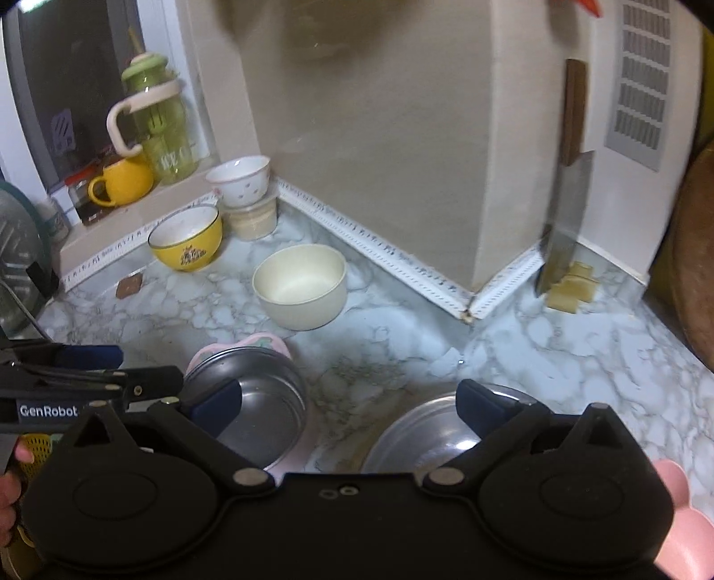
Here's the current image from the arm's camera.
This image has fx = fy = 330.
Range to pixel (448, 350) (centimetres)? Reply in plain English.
In camera coordinates, pixel (448, 350) has a depth of 35.1 cm.
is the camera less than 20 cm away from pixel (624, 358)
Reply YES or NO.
NO
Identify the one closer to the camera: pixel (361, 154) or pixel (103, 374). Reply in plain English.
Of pixel (361, 154) and pixel (103, 374), the shallower in depth is pixel (103, 374).
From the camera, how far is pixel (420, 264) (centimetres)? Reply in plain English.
From where the picture was taken, pixel (420, 264) is about 35.6 cm away.
